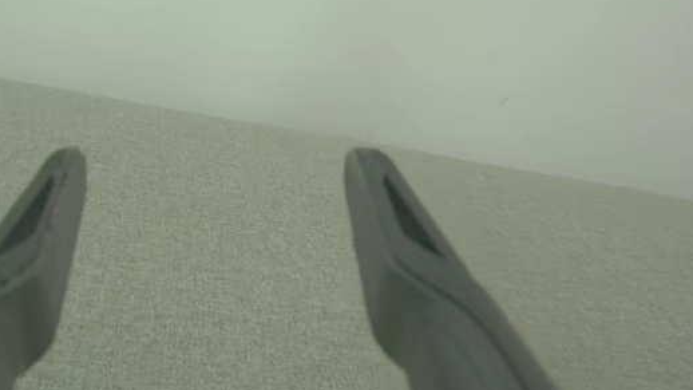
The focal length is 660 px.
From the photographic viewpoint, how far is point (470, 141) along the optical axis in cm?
67.9

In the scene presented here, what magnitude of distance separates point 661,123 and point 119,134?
0.552 meters

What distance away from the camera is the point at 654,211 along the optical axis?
540 millimetres

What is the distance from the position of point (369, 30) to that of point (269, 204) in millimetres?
278

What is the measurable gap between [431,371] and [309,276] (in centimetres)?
25.0

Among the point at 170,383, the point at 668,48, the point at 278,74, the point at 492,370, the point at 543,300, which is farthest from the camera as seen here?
the point at 668,48

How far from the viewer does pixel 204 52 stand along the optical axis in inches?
22.35

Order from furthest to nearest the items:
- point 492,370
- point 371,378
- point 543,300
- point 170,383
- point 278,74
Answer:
1. point 278,74
2. point 543,300
3. point 371,378
4. point 170,383
5. point 492,370

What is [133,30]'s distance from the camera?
54.2cm

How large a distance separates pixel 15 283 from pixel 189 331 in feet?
0.673

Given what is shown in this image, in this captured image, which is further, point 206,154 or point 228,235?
point 206,154

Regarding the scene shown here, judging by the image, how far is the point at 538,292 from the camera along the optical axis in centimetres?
37.7

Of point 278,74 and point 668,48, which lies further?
point 668,48

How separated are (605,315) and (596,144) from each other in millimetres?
367

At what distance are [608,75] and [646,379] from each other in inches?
15.40

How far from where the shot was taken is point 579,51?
0.647 m

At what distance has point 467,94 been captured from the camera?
2.126ft

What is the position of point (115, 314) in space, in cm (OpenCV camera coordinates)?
(-9.6, 5.0, 26.7)

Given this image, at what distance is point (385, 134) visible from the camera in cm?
65.4

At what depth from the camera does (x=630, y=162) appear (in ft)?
2.401

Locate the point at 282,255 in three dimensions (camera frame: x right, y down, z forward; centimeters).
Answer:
(-3.3, 3.0, 33.2)

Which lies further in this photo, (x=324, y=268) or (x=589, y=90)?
(x=589, y=90)

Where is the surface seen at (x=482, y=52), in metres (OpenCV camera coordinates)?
(0.122, -0.132, 0.626)
